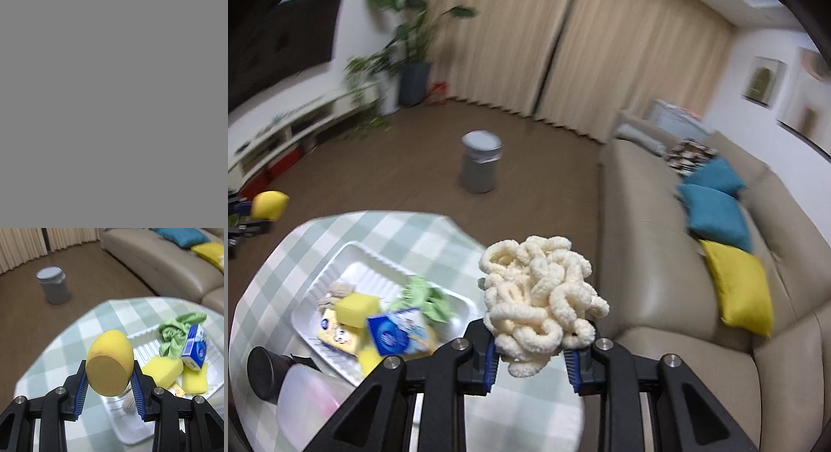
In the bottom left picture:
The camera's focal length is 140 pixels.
nearest pick (the yellow egg-shaped sponge at 110,363, the green checked cloth at 88,332):
The yellow egg-shaped sponge
the yellow egg-shaped sponge at 110,363 measured width:
35 mm
object length the yellow egg-shaped sponge at 110,363:
54 mm
